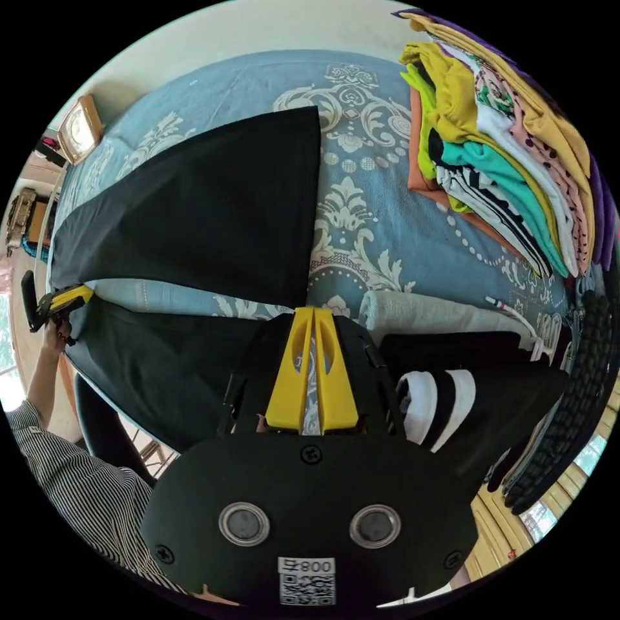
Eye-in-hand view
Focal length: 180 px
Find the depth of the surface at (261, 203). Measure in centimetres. Roughly 21.0 centimetres.
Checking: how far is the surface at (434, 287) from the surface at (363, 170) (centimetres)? They're about 19.3 centimetres apart.
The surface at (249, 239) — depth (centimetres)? Its depth is about 21.6 centimetres.
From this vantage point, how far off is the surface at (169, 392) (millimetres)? Approximately 238 millimetres.
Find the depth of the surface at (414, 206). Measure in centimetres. Roughly 20.7 centimetres from the viewpoint.
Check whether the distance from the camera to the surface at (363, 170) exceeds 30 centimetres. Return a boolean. false
